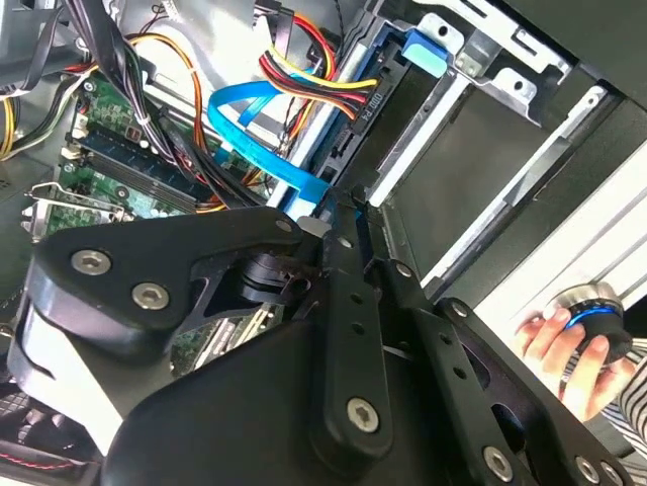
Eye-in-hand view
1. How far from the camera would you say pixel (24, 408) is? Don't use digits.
Thirty-one centimetres.
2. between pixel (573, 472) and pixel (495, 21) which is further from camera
Pixel (495, 21).
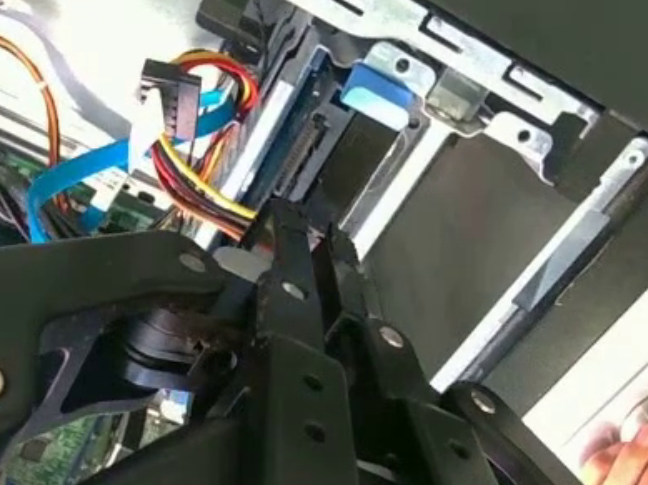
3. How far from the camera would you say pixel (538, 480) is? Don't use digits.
Eleven centimetres.
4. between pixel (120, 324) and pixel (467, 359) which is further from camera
Pixel (467, 359).
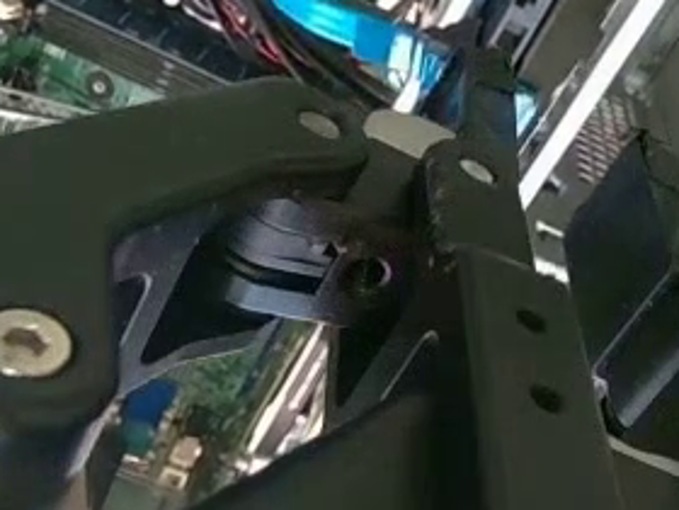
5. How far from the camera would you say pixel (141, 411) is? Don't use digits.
Forty-nine centimetres.
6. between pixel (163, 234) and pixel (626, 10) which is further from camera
Pixel (626, 10).
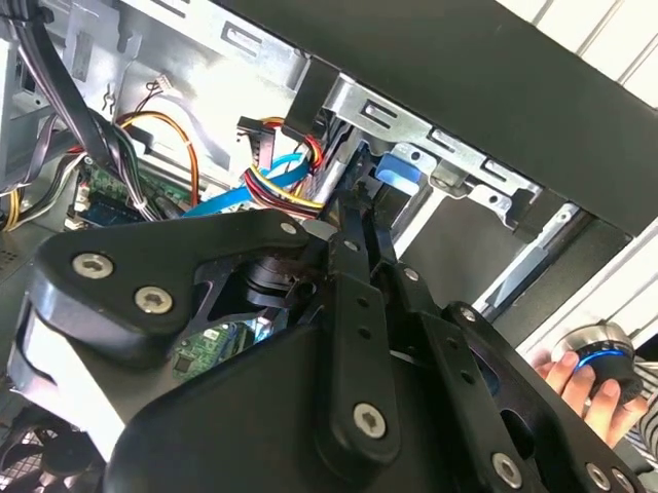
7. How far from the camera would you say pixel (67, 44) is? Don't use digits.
Twenty-two centimetres.
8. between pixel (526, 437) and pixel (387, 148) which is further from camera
Pixel (387, 148).
